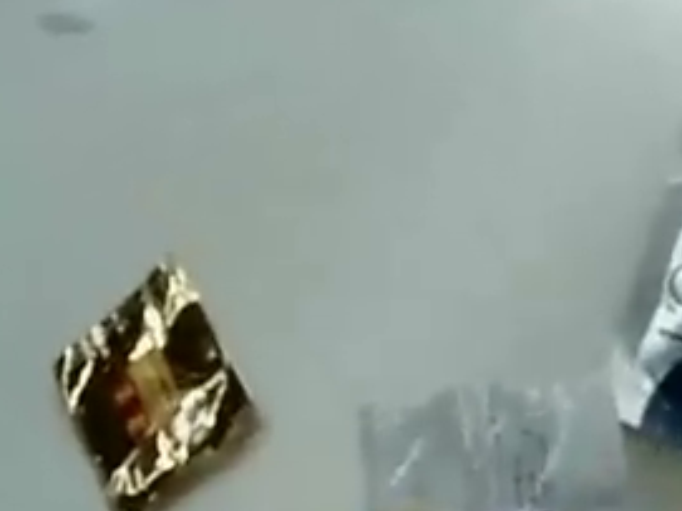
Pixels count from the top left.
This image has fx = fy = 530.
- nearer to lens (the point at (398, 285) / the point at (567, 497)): the point at (567, 497)
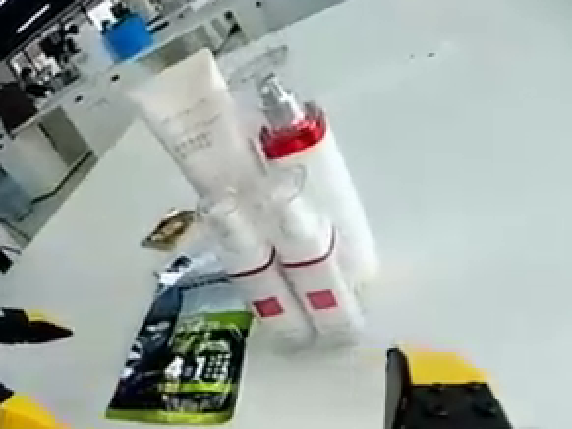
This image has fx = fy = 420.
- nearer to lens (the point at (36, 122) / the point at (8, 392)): the point at (8, 392)
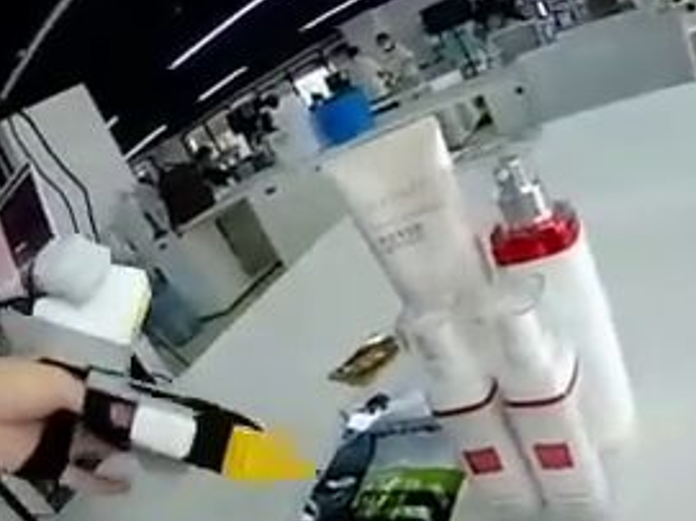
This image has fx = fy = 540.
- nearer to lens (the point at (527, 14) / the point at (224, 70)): the point at (527, 14)
